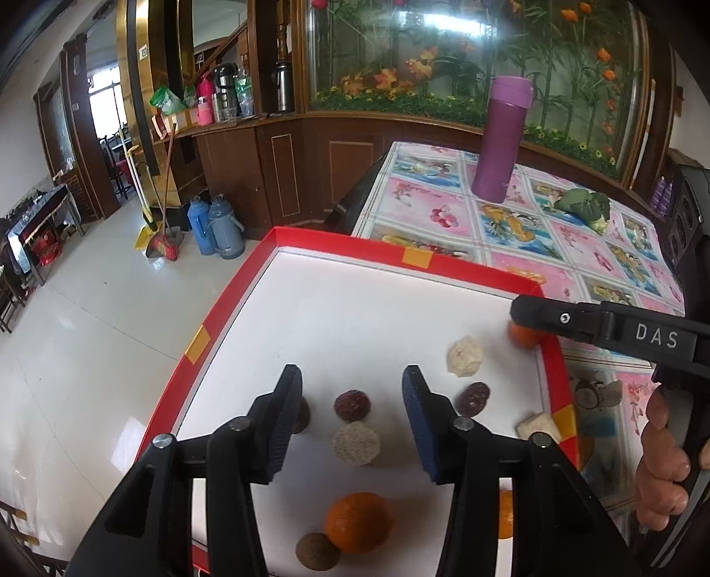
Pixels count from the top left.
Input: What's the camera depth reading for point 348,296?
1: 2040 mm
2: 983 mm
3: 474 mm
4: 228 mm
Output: 4: 228 mm
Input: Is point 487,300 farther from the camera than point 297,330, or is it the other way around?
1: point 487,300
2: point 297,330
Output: 1: point 487,300
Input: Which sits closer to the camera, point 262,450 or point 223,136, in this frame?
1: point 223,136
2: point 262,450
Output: 2: point 262,450
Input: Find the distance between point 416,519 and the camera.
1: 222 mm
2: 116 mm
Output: 2: 116 mm
